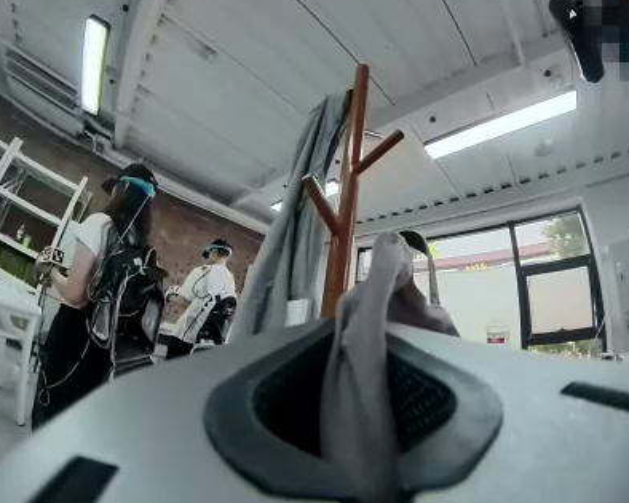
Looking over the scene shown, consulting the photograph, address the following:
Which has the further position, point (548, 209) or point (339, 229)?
point (548, 209)

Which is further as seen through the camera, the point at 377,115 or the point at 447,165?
the point at 447,165

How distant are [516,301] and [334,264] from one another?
326.3cm

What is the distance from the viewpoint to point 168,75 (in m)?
1.724

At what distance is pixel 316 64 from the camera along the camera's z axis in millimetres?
1469

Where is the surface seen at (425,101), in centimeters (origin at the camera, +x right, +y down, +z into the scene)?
(81.8, -110.8, 144.5)

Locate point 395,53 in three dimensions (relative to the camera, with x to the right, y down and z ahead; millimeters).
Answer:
(533, -1360, 1250)

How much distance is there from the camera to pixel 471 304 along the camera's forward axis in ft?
9.236

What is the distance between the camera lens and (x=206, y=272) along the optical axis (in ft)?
6.240

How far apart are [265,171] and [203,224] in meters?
1.462

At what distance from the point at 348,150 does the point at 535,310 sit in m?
3.367

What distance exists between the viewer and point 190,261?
3.565 meters

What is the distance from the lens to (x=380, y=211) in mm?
3676

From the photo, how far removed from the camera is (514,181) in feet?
7.485

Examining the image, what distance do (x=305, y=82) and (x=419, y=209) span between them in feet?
8.271

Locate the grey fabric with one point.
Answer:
[361,372]

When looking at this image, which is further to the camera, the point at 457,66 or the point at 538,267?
the point at 538,267

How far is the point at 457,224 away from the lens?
116.73 inches

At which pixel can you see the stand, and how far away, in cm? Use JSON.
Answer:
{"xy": [344, 198], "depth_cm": 34.6}
